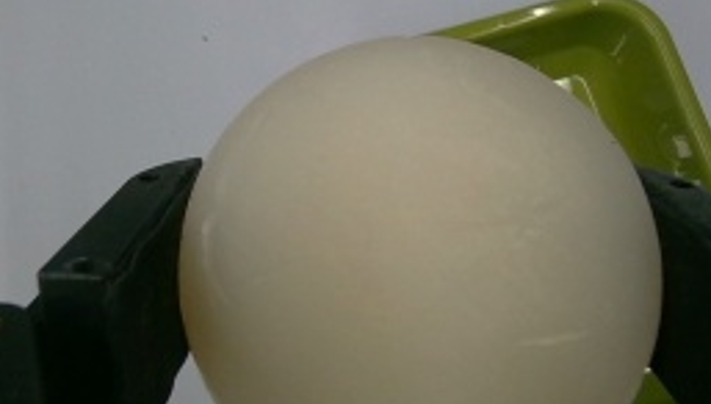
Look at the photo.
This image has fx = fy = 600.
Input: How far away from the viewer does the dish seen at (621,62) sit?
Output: It's 7.4in away.
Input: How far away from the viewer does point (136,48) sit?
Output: It's 8.7in away.
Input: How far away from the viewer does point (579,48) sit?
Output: It's 7.6in away.
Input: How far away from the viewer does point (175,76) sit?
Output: It's 8.6in away.
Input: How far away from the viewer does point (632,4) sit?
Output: It's 6.9in away.
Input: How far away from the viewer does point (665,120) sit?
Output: It's 7.0in away.
